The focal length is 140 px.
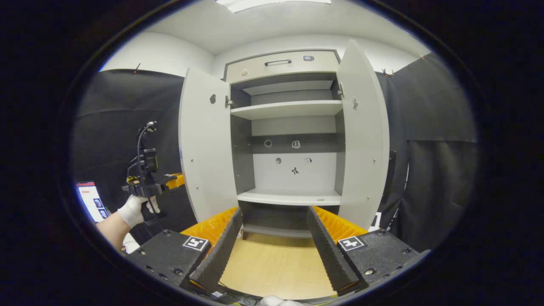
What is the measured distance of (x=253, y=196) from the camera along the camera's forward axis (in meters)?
0.659

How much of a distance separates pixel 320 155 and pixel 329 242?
768 millimetres

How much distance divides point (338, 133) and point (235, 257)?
1.001 meters

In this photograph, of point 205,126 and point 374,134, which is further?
point 205,126

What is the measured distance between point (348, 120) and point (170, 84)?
4.598 feet

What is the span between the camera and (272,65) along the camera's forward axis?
47.6 centimetres

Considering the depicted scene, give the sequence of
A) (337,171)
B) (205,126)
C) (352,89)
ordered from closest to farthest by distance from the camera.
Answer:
(352,89)
(205,126)
(337,171)

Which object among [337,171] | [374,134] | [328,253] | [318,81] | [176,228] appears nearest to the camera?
[328,253]

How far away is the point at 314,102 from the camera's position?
0.452 meters

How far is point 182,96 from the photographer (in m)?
0.288

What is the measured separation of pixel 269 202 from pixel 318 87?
2.398ft

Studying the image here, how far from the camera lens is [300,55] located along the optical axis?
0.439 meters

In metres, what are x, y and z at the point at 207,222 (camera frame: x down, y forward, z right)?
(0.068, 0.101, -0.060)

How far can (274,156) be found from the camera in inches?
34.14

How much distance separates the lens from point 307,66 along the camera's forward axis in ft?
1.441

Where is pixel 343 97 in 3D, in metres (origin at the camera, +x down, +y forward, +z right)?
(-0.244, 0.407, 0.255)

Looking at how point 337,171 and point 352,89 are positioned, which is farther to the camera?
point 337,171

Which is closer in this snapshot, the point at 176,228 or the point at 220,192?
the point at 220,192

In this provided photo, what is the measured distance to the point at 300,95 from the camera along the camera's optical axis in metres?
0.732

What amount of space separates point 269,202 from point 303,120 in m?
0.561

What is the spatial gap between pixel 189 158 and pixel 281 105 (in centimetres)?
38.2

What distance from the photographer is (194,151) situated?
1.206 ft

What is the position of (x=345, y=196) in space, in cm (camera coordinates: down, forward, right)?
(17.0, 44.5, 27.4)
